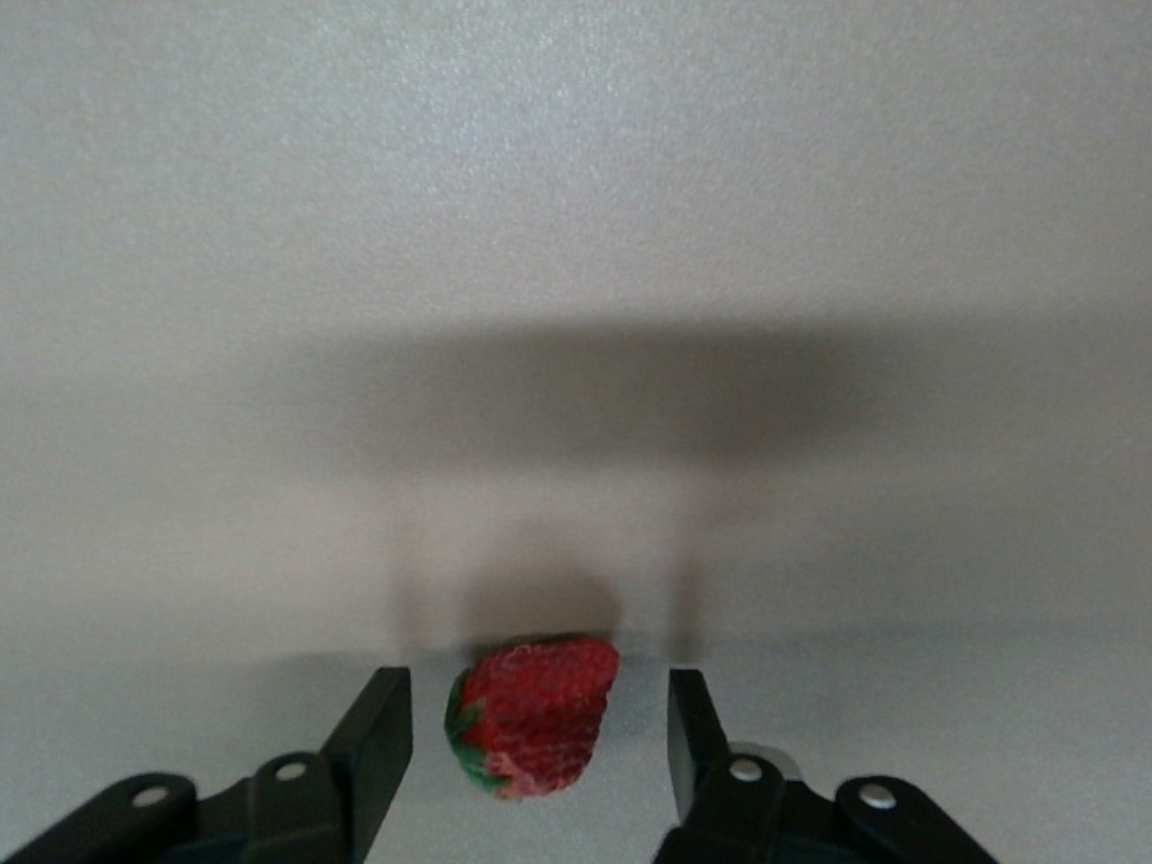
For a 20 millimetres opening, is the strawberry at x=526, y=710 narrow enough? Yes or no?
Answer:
no
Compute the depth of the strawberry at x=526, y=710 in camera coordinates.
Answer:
0.142 metres
